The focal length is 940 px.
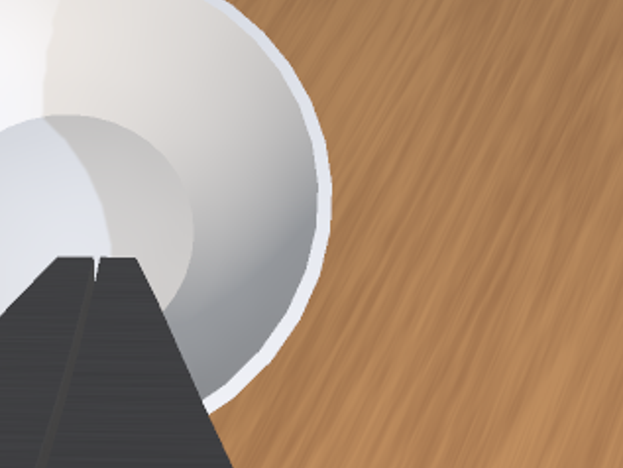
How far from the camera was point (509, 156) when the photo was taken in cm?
25.6

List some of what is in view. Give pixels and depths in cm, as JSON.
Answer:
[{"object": "bowl", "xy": [42, 164], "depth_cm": 22.9}]

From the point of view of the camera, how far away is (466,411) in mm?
229

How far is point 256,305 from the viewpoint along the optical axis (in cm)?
20.6

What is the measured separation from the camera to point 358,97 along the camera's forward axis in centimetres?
25.6
